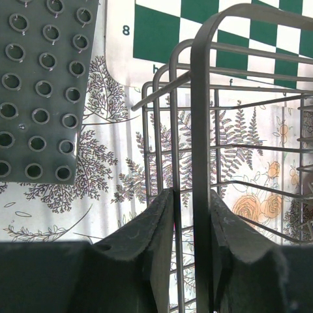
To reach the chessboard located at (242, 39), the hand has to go right.
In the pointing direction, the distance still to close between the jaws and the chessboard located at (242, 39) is 16 cm.
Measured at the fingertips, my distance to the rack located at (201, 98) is 7 cm.
